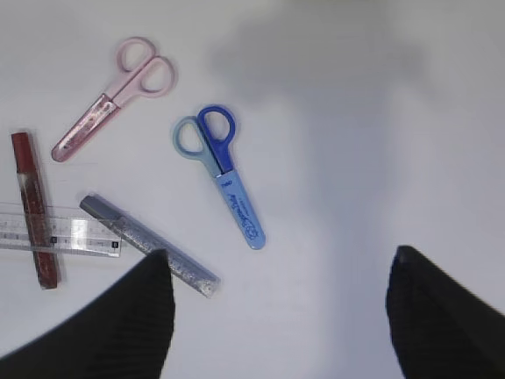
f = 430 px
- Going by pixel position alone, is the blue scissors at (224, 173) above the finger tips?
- Yes.
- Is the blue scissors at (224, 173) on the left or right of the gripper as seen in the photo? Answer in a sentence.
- The blue scissors at (224, 173) lies to the gripper's left.
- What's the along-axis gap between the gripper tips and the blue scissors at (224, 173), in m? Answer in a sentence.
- Counting only the direction the gripper points, the blue scissors at (224, 173) is ahead of the jaw tips by 0.220 m.
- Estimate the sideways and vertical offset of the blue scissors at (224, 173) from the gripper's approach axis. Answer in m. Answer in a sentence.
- To center the blue scissors at (224, 173) on the tool axis, the gripper moves 0.040 m to the left and 0.075 m down.
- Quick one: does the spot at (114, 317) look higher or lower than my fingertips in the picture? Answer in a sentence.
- In the picture, the spot at (114, 317) appears lower than the fingertips.
